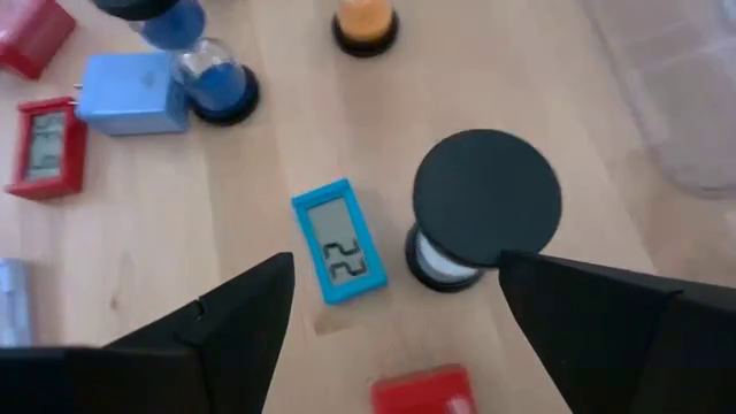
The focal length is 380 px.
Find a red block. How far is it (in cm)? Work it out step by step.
Position in the image: (426, 390)
Edges: (370, 389), (472, 389)
Size in the image = 472 - 370 = 102 px
Actual size ~ 4.7 cm
Distance from the camera = focal length * actual size / size in the image = 380 * 4.7 / 102 = 17.5 cm
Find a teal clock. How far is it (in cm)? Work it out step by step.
Position in the image: (337, 258)
Edges: (319, 188), (358, 295)
Size in the image = sqrt((358 - 319)**2 + (295 - 188)**2) = 114 px
Actual size ~ 6.2 cm
Distance from the camera = focal length * actual size / size in the image = 380 * 6.2 / 114 = 20.7 cm
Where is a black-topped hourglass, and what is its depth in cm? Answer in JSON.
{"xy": [485, 201], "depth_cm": 11.8}
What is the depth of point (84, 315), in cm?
21.5
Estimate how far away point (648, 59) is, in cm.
23.8
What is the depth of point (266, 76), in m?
0.254
